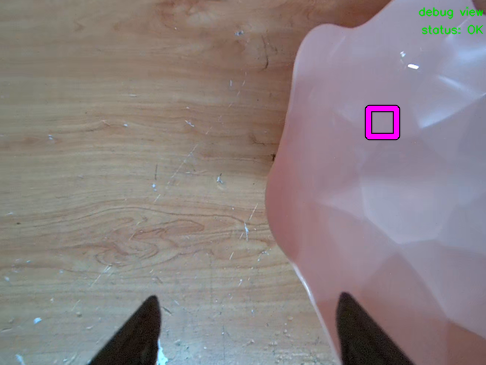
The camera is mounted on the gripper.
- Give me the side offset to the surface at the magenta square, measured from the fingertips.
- 118mm to the right
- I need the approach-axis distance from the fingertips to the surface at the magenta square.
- 144mm
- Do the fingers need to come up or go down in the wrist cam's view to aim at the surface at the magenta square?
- Up
